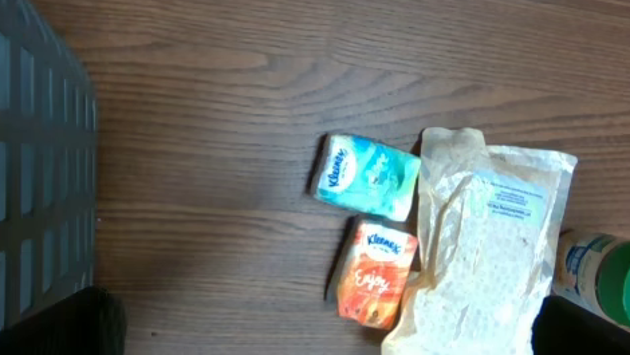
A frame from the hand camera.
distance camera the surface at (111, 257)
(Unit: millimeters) 327mm
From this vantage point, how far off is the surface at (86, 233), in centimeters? 27.2cm
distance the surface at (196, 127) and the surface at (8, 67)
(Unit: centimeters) 19.0cm
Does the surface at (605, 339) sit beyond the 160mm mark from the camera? No
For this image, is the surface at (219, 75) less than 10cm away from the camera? No
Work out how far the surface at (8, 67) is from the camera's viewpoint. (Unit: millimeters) 144mm
